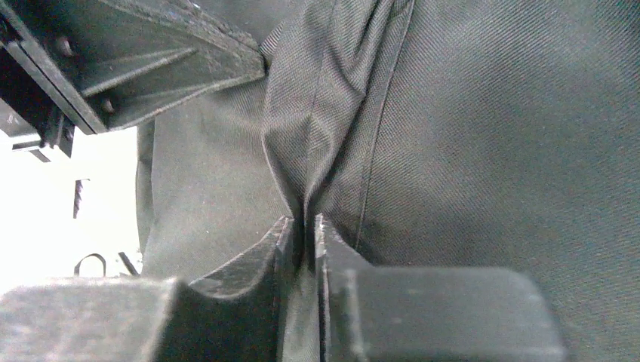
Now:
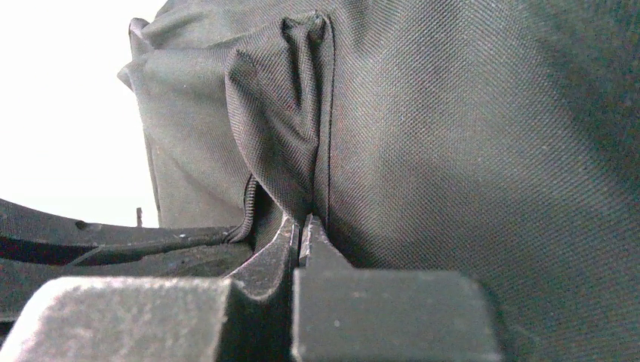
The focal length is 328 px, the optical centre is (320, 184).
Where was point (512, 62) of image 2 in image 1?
out of view
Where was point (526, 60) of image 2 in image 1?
out of view
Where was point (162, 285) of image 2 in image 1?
on the gripper
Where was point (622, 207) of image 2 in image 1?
out of view
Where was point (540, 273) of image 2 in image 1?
out of view
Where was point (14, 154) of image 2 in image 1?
out of view
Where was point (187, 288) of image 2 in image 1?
on the gripper
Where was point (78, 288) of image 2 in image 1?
on the gripper
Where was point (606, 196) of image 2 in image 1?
out of view
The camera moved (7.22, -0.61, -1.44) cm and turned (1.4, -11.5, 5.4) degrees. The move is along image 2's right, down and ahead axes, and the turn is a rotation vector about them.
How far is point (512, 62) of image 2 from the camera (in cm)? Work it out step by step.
Match in image 1: out of view, so can't triangulate
Depth by eye ≈ 10.2 cm
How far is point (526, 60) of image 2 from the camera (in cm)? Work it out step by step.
Match in image 1: out of view, so can't triangulate
Depth by eye ≈ 10.0 cm
